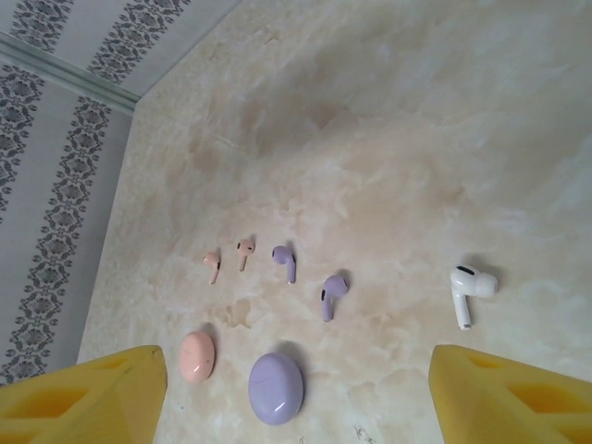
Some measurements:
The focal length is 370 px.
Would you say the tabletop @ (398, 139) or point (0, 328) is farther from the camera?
Point (0, 328).
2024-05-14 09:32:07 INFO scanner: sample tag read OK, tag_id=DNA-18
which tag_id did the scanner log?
The scanner logged tag_id DNA-18.
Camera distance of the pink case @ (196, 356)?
34.3 centimeters.
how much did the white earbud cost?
Can't tell, the photo doesn't show a price.
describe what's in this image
Pink, purple and white wireless earbuds lie on a marbled beige surface with two rounded cases, seen between yellow gripper fingers.
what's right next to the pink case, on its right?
The purple case is next to it on the right.
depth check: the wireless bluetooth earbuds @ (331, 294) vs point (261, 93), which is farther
Point (261, 93).
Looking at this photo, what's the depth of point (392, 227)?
23.9 centimeters.
